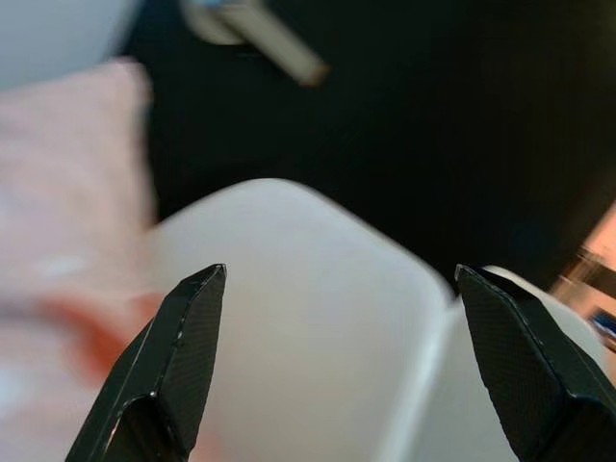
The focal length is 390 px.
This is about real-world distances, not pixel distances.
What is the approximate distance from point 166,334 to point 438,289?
288 millimetres

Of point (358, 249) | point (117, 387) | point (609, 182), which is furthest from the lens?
point (609, 182)

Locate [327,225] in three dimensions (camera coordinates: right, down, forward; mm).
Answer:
(20, -1, 391)

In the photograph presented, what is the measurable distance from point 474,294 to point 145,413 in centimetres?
8.2

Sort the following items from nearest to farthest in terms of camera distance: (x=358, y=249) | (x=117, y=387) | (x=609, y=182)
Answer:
1. (x=117, y=387)
2. (x=358, y=249)
3. (x=609, y=182)

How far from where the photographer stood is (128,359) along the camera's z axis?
0.07 m

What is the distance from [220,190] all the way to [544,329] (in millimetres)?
390

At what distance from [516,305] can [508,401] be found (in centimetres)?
2.2

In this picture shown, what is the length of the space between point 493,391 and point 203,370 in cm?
6.9

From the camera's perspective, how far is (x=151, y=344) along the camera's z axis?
0.07 m

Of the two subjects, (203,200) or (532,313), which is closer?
(532,313)

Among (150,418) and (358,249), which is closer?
(150,418)

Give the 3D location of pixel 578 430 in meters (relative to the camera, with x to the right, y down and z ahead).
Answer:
(0.046, 0.034, 0.066)

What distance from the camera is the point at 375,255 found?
362 mm

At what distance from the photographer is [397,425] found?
0.26m

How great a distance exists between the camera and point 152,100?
38.5cm

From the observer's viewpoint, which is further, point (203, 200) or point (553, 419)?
point (203, 200)

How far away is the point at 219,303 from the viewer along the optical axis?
0.347 ft

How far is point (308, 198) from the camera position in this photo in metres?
0.41

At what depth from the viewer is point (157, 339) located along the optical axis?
3.00 inches

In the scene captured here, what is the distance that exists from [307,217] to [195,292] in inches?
12.18

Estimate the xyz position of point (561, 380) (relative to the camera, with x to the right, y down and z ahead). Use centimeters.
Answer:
(4.4, 2.6, 6.7)

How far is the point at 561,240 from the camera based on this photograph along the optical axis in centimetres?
89.3
